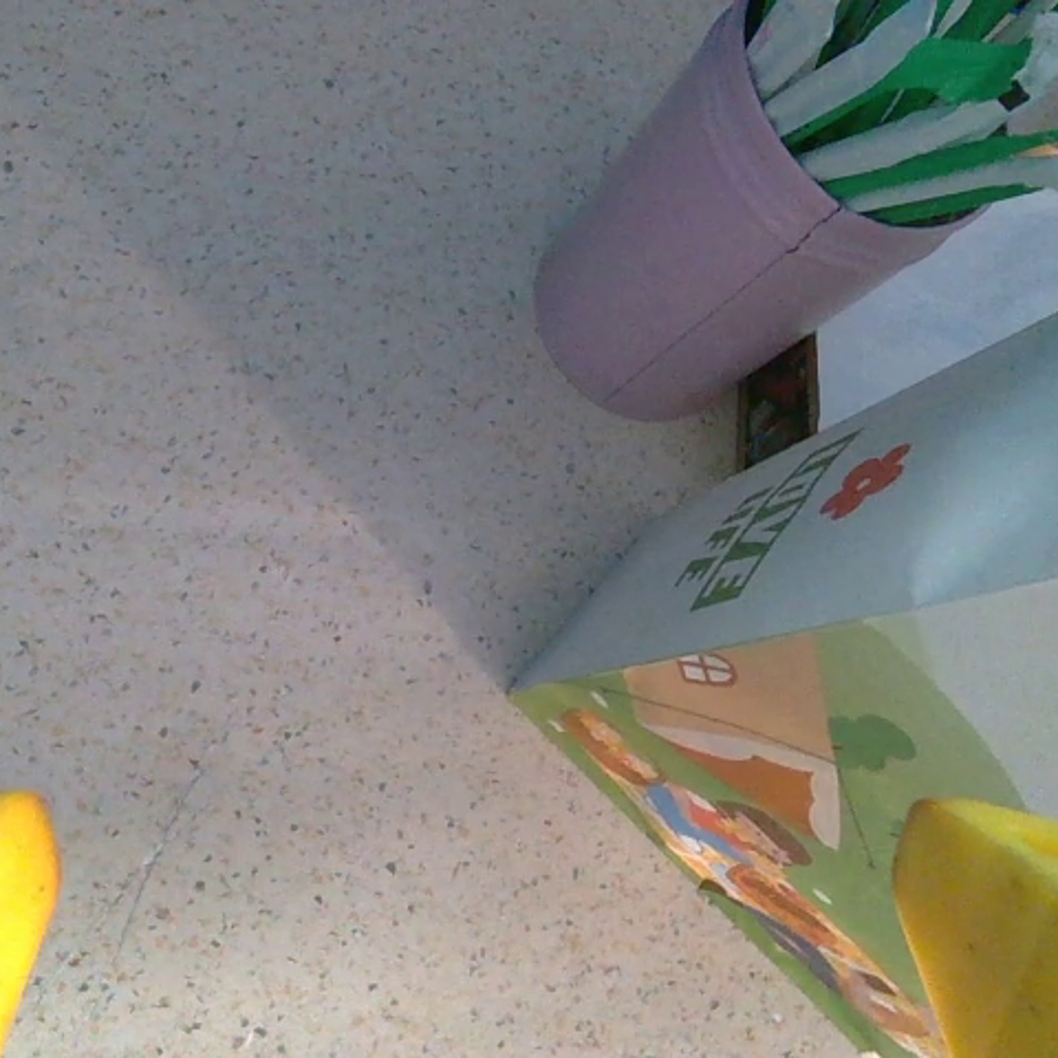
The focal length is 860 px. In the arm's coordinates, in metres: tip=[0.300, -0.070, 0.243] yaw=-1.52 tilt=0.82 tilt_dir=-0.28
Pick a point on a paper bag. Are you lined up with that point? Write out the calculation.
Paper bag: pixel (909, 611)
Spot straight below the gripper: (262, 799)
Error right in the image ~ 0.076 m
Error up in the image ~ 0.032 m
Image right, in the arm's axes = (cos(yaw), sin(yaw)) = (cos(-1.52), sin(-1.52)) = (0.051, -0.999)
Image up, in the arm's axes = (-sin(yaw), cos(yaw)) = (0.999, 0.051)
Move = error right * image right + error up * image up = 0.076 * (0.051, -0.999) + 0.032 * (0.999, 0.051) = (0.036, -0.074) m
New position = tip + move = (0.300, -0.070) + (0.036, -0.074) = (0.336, -0.144) m
Length of the move = sqrt(0.036**2 + (-0.074)**2) = 0.082 m
Lined up (within 0.02 m)? 0.082 >= 0.02, so no
